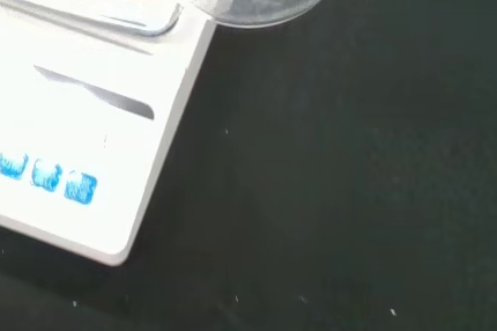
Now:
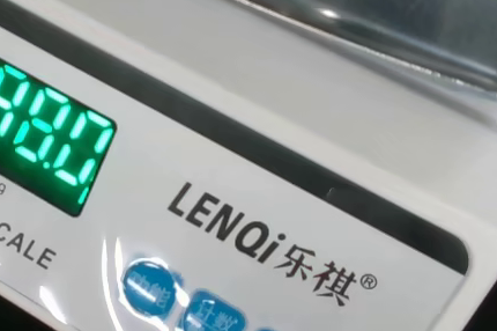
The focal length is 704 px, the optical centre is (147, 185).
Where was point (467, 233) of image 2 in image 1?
[151, 102]
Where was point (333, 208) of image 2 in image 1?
[94, 102]
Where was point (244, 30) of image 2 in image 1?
[41, 27]
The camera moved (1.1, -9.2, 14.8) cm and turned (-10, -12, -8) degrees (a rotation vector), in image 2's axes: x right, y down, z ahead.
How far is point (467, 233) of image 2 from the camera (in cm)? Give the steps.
Same point in image 1: (151, 102)
Lens distortion: small
Corrected for the turn = (151, 102) rotated by (10, 12, 8) degrees = (325, -18)
Disparity in y = -18 - 233 = -251 px
Pixels from centre = -18 - 185 = -203 px
Depth = (focal length × move down - pixels from centre × move ahead) / disparity = (704 × (-9.2) - (-203) × 14.8) / (-251) = (-6476.8 - (-3004.4)) / (-251) = -3472.4 / (-251) = 13.8 cm
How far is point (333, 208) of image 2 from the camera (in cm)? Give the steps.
Same point in image 1: (94, 102)
Lens distortion: small
Corrected for the turn = (94, 102) rotated by (10, 12, 8) degrees = (264, -24)
Disparity in y = -24 - 208 = -232 px
Pixels from centre = -24 - 185 = -209 px
Depth = (focal length × move down - pixels from centre × move ahead) / disparity = (704 × (-9.2) - (-209) × 14.8) / (-232) = (-6476.8 - (-3093.2)) / (-232) = -3383.6 / (-232) = 14.6 cm
